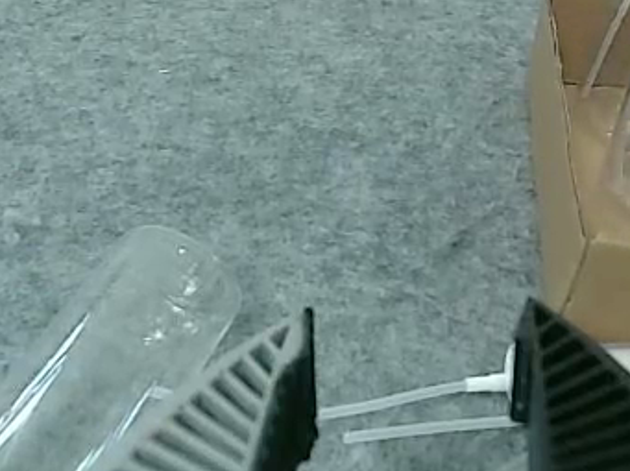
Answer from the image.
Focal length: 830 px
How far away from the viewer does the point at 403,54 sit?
It's roughly 378 mm from the lens.

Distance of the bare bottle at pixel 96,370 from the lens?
Estimated at 239 mm.

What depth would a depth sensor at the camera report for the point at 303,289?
It's 286 mm away.

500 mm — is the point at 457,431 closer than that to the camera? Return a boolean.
True

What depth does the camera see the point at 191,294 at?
Estimated at 280 mm.

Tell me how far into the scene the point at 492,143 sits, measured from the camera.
Maybe 337 mm.

